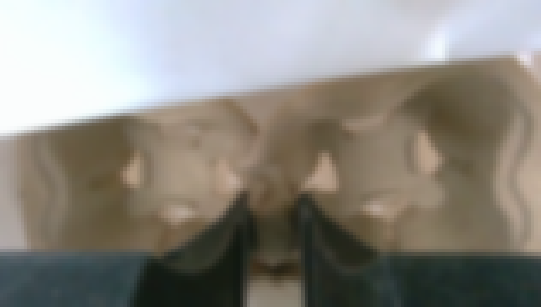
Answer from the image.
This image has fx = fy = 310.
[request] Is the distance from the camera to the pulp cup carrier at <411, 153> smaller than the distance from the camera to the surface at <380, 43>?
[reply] No.
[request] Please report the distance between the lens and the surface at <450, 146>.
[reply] Roughly 14.2 centimetres.
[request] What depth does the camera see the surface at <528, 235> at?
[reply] Roughly 11.8 centimetres.
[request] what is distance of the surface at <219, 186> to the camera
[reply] Roughly 17.0 centimetres.
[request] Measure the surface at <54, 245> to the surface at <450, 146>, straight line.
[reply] Roughly 18.7 centimetres.
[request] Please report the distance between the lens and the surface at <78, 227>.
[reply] Roughly 14.7 centimetres.
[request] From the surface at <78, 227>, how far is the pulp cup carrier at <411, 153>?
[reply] Roughly 16.6 centimetres.
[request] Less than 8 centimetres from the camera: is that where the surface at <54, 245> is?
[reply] No.
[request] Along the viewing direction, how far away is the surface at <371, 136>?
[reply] Roughly 15.1 centimetres.
